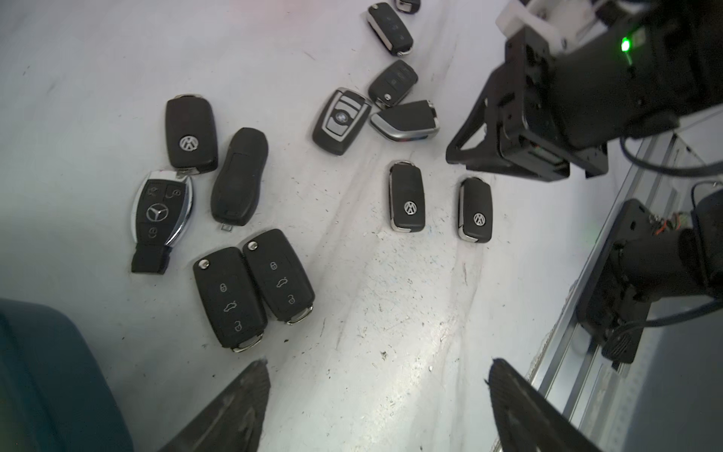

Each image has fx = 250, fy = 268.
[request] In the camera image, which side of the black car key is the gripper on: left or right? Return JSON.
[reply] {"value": "right"}
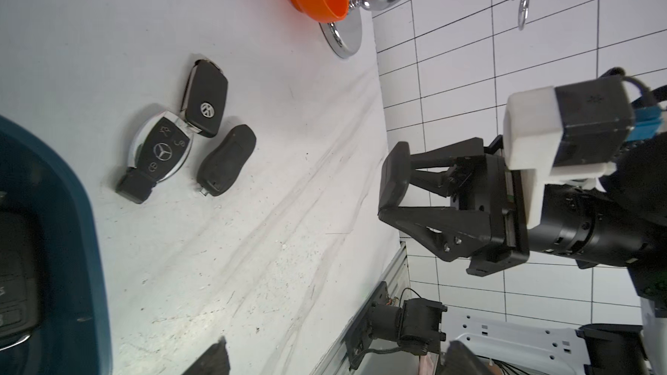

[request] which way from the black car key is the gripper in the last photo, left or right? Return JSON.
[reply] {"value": "right"}
